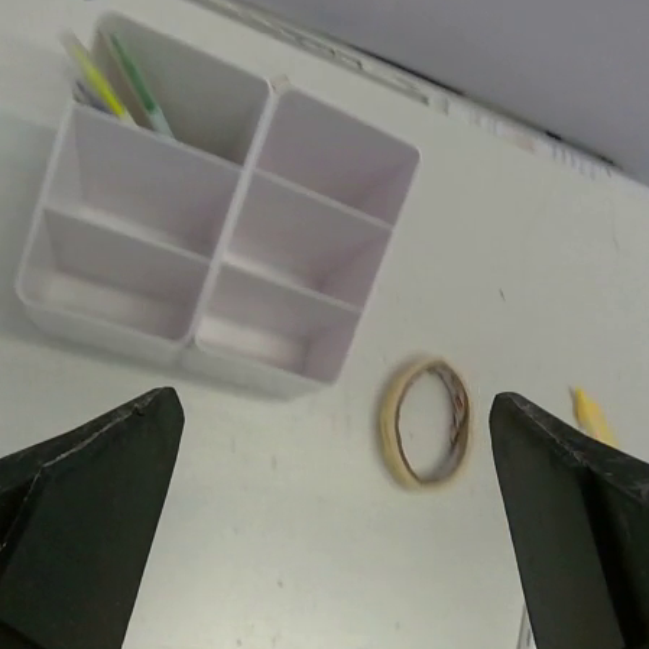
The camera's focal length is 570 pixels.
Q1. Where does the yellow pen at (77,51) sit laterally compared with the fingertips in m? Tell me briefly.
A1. 0.137 metres left, more or less.

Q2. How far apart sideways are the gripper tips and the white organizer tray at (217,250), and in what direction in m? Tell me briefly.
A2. It's 0.073 metres left.

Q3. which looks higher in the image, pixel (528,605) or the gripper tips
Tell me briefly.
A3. The gripper tips are higher in the image.

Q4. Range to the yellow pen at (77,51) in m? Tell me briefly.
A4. Roughly 0.285 metres.

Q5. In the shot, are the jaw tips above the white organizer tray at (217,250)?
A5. No.

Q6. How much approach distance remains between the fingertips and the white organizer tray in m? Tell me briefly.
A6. Roughly 0.160 metres.

